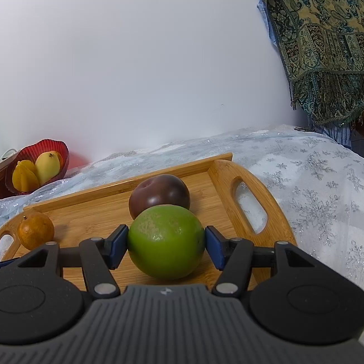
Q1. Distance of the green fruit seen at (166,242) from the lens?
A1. 11.5 cm or so.

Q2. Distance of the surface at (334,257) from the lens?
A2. 13.7 cm or so.

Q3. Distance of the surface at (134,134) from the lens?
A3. 61.8 cm or so.

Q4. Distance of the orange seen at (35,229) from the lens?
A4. 20.2 cm or so.

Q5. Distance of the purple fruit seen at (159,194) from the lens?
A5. 19.8 cm or so.

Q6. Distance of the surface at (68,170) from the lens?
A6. 65.2 cm or so.

